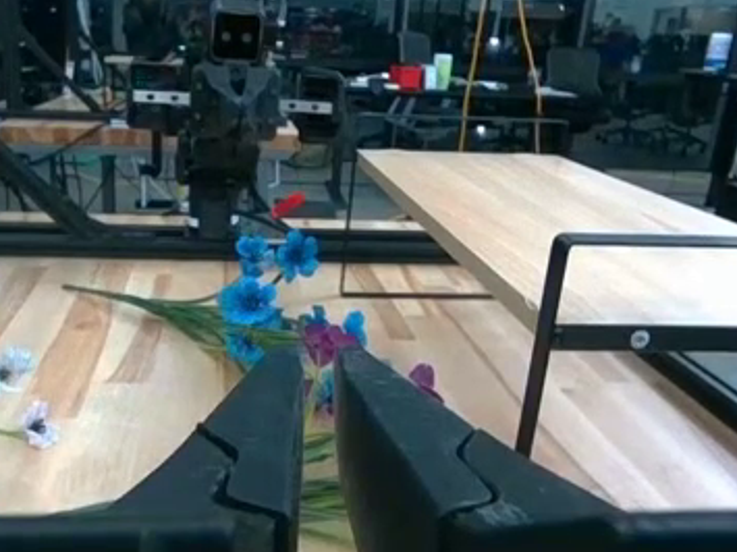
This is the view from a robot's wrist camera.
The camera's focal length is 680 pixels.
What distance is the spot at pixel (173, 28) from the camera at, in m? Reply in plain English.
=> Estimated at 0.577m.
Could you work out the distance between the spot at pixel (171, 497) and the spot at pixel (665, 146), in m? Reply in plain English.
=> Somewhere around 5.445m.
How far off is the spot at pixel (125, 256) from whoever took this picture, in m? Reply in plain English.
=> The spot at pixel (125, 256) sits about 0.729m away.
Which is closest to the camera between the spot at pixel (665, 146) and the spot at pixel (493, 486)? Reply in plain English.
=> Pretty sure it's the spot at pixel (493, 486).
